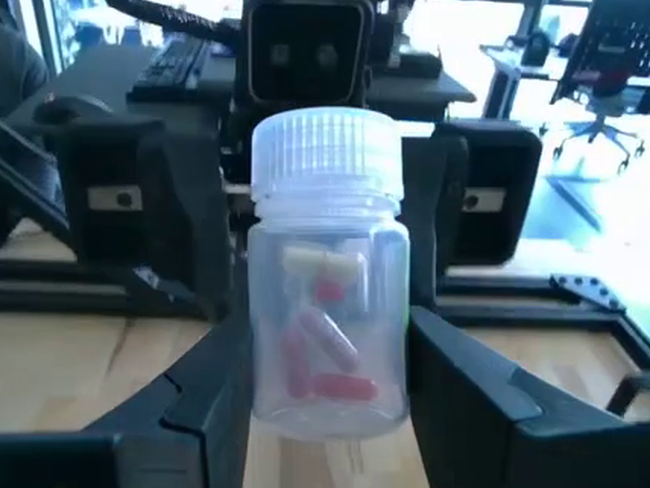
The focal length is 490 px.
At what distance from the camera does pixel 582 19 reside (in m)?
1.98

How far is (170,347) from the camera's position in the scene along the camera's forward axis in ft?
1.58

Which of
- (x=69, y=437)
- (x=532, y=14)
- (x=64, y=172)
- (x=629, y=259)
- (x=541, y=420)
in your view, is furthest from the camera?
(x=532, y=14)

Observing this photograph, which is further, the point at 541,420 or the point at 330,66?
the point at 330,66

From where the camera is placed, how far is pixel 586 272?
0.67m

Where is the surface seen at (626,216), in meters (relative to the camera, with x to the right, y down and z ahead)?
(1.646, -0.150, 2.845)

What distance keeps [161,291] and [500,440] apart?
0.47m

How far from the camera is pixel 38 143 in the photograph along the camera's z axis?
2.460 ft

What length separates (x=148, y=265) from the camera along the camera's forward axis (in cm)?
19.4

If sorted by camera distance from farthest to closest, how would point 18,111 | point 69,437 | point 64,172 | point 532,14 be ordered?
point 532,14, point 18,111, point 64,172, point 69,437

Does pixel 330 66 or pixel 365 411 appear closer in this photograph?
pixel 365 411

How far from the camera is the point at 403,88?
84.6 centimetres

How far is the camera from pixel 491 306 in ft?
1.90

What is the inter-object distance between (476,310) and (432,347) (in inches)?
19.87

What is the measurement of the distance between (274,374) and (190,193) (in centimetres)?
8.2

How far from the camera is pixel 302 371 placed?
94 millimetres

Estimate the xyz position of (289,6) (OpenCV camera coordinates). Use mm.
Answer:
(-13, -86, 179)

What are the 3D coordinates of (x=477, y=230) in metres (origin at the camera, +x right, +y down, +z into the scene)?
(0.063, -0.006, 0.210)

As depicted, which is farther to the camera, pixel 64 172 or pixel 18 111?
pixel 18 111

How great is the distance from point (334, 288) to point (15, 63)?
4.121 feet

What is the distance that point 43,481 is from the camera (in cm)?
3.3

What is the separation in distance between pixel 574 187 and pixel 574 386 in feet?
9.64

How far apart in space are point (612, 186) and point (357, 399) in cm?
357.6
